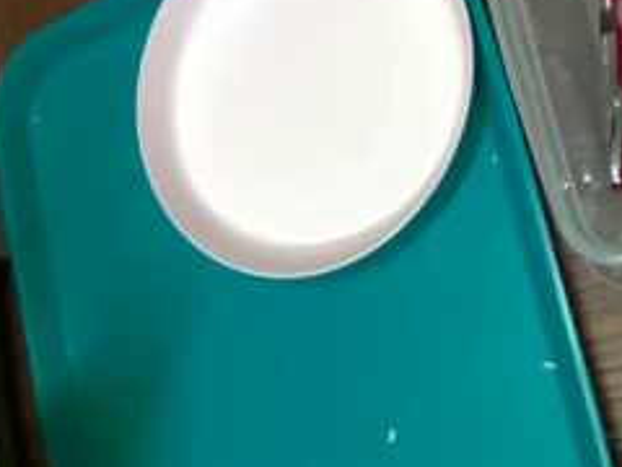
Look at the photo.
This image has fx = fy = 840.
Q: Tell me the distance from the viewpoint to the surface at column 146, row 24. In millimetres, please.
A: About 489 mm
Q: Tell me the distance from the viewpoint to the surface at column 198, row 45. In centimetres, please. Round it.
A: About 45 cm
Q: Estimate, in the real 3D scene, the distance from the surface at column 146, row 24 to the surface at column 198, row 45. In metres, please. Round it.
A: About 0.05 m
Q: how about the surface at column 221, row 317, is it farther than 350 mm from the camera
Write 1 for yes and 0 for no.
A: 1
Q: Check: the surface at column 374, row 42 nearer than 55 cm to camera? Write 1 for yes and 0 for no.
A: 1
